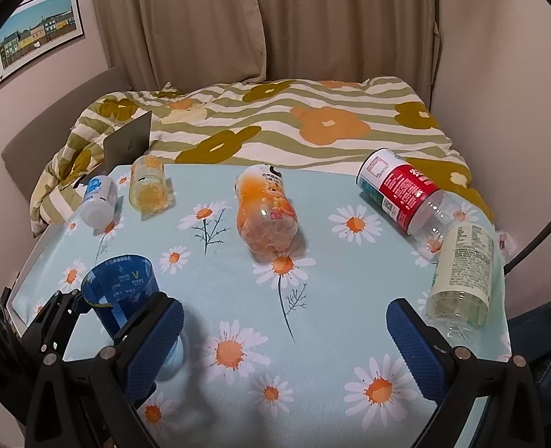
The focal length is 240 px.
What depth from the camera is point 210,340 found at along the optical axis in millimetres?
200

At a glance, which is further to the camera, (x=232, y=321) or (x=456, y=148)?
(x=456, y=148)

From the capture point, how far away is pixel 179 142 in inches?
34.73

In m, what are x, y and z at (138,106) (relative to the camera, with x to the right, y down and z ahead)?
(-0.750, -0.642, 1.046)

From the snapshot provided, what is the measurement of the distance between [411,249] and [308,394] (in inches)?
7.24

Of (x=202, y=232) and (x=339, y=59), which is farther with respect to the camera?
(x=339, y=59)

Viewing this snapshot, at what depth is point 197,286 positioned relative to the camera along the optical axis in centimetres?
24.1

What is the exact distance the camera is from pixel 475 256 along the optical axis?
15.2 centimetres

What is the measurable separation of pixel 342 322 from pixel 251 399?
0.11 m

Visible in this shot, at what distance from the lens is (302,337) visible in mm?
194

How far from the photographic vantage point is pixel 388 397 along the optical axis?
14.4 centimetres

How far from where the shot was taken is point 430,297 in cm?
16.8

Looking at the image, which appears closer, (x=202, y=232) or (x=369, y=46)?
(x=202, y=232)

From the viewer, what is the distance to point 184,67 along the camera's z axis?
1337 mm

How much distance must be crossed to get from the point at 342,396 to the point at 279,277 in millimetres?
130

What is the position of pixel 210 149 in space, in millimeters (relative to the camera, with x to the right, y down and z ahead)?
(-224, -256, 781)

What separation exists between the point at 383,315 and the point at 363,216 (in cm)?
12.3

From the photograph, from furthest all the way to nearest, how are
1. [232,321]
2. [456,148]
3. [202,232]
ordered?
[456,148]
[202,232]
[232,321]

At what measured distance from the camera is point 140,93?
127.8cm

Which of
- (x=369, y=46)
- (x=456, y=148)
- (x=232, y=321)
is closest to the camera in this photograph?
(x=232, y=321)

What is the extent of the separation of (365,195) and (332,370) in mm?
217

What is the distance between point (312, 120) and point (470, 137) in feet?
2.19

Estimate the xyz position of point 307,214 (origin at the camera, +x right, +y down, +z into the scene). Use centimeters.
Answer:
(3.9, -1.1, 28.9)
